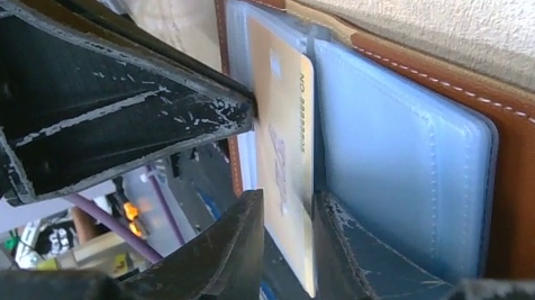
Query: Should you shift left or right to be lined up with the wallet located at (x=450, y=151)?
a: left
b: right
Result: b
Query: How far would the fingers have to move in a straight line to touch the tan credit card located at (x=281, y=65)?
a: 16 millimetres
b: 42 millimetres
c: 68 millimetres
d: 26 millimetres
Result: b
